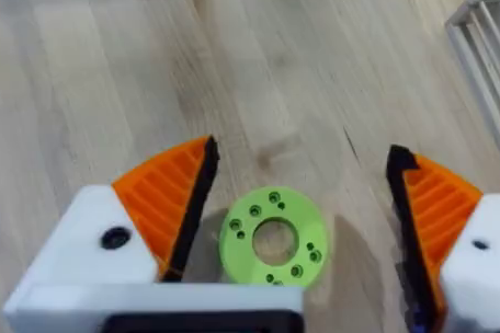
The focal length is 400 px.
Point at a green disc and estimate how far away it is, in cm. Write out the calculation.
Pixel: (280, 204)
Edges: (221, 233), (326, 238)
Size in pixels = sqrt((326 - 221)^2 + (238 - 233)^2) = 105 px
Physical size: about 8.4 cm
Distance from the camera = focal length * physical size / size in pixels = 400 * 8.4 / 105 = 32.0 cm
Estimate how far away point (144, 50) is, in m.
0.371
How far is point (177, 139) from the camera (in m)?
0.350
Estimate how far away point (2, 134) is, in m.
0.324
